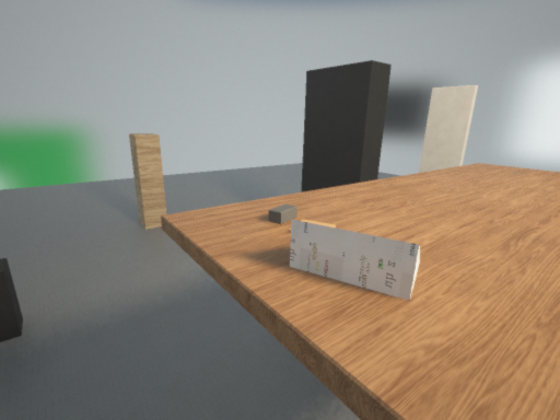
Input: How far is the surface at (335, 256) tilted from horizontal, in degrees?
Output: about 90°
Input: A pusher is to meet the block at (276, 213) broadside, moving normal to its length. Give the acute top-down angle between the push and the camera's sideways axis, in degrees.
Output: about 35°
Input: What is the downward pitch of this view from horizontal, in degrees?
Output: about 17°
